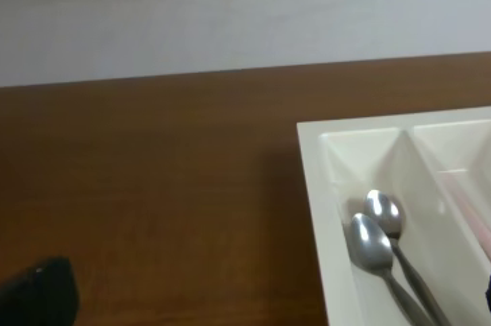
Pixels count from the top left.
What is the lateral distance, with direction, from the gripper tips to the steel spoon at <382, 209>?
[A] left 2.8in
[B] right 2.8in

B

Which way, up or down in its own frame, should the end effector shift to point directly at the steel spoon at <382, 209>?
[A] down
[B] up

A

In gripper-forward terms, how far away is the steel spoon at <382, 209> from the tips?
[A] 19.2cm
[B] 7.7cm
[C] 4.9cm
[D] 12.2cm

A

